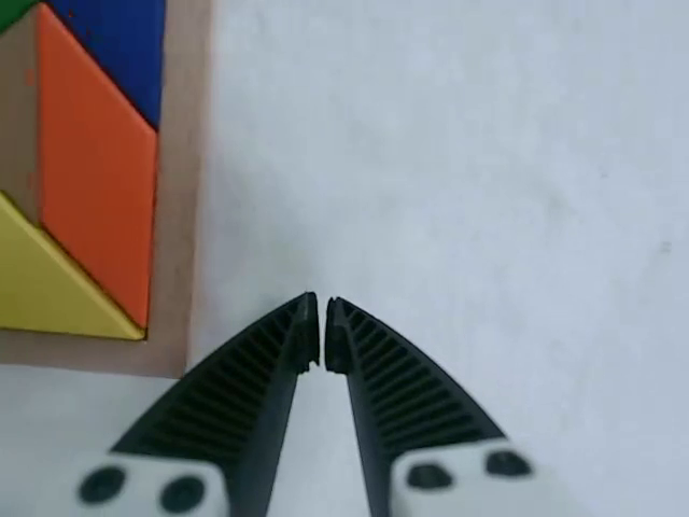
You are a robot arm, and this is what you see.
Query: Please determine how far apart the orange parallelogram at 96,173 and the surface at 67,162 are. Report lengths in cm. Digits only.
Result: 0.7
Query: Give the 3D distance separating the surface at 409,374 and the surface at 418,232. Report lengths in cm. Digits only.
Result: 4.6
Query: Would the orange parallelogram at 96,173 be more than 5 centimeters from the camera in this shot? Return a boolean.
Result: true
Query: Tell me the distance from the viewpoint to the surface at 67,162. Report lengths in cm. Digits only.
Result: 11.5
